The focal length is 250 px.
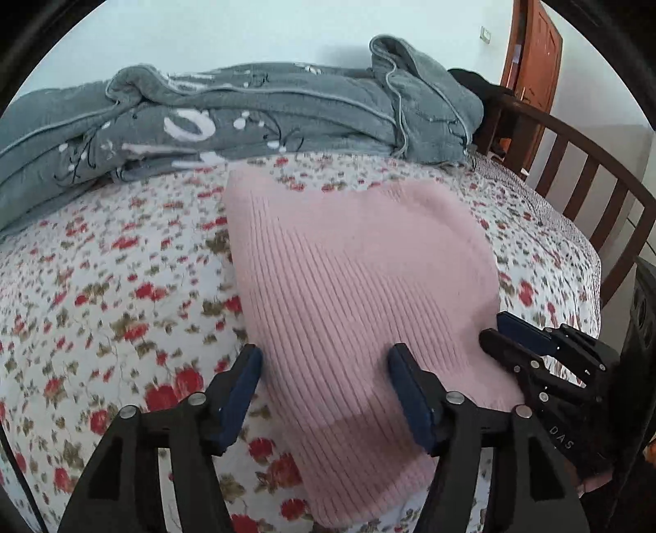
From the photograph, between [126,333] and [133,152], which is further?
[133,152]

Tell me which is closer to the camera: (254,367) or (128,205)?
(254,367)

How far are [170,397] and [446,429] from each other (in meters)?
0.136

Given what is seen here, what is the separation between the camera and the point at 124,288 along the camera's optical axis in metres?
0.164

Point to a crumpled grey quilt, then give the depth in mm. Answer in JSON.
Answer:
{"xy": [246, 107], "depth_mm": 358}

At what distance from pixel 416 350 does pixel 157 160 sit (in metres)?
0.478

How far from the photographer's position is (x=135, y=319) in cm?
14.4

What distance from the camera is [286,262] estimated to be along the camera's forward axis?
139 millimetres

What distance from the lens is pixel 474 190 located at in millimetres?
497

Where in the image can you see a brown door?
(533,53)

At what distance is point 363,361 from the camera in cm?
10.9

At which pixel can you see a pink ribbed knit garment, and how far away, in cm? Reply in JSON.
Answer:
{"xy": [353, 263], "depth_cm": 14.5}

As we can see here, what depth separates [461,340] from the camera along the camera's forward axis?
13.3cm

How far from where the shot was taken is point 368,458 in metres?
0.086

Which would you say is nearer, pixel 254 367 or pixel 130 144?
pixel 254 367

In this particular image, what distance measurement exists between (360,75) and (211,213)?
0.693m

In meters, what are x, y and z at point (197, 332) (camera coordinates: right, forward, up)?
(-0.081, 0.146, -0.031)

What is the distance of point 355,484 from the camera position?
3.14 inches

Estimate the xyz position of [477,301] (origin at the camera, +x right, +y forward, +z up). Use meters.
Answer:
(0.109, 0.156, -0.012)

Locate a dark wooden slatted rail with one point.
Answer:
(591,181)

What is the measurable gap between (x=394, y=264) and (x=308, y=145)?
40.0 centimetres

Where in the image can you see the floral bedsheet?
(103,287)
